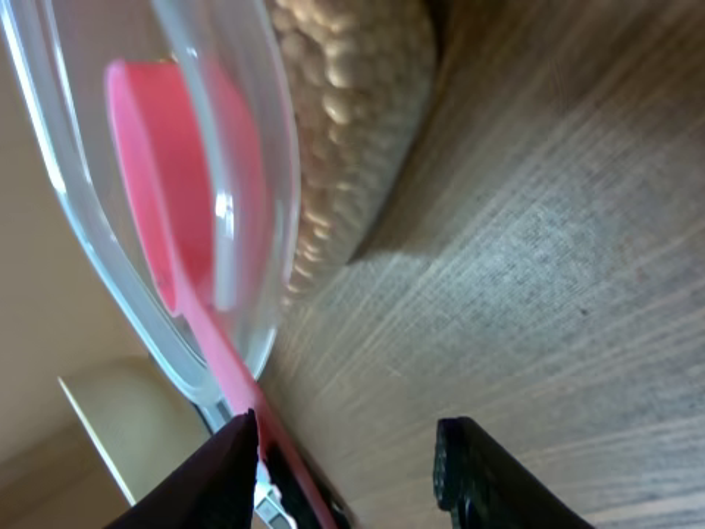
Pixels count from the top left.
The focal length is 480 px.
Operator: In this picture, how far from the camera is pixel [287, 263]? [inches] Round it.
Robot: 4 inches
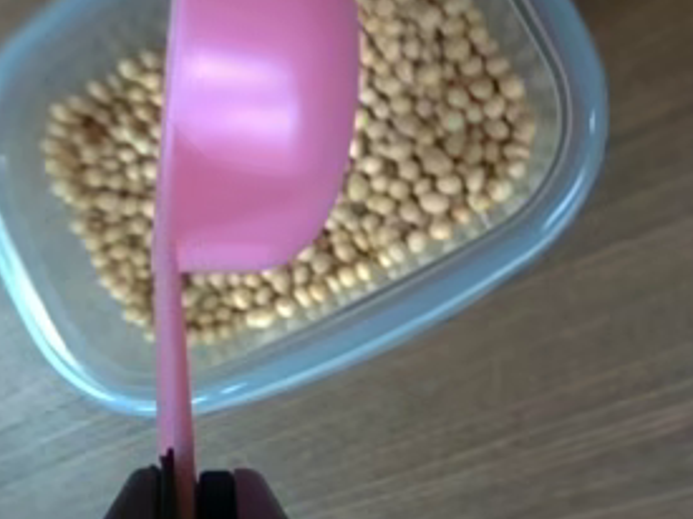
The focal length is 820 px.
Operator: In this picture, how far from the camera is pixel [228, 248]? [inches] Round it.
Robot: 6 inches
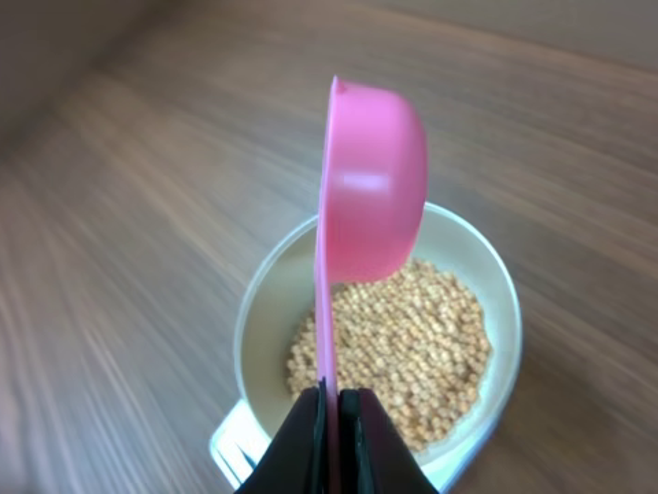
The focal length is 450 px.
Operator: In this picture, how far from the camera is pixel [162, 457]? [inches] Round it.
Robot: 15 inches
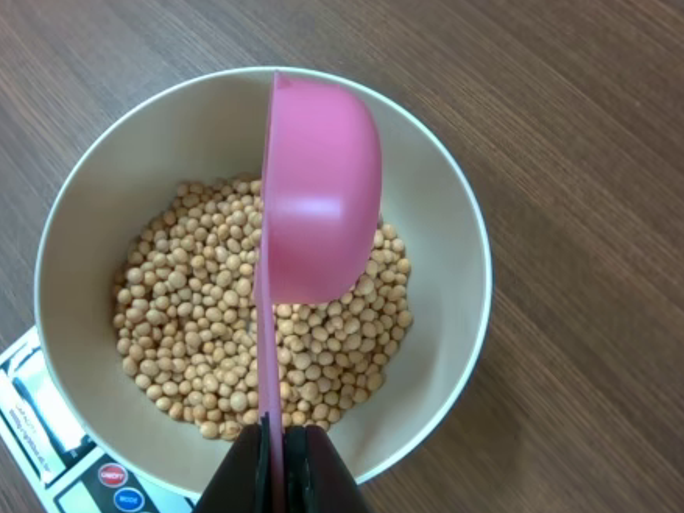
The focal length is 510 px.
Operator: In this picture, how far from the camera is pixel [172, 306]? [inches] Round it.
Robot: 9 inches
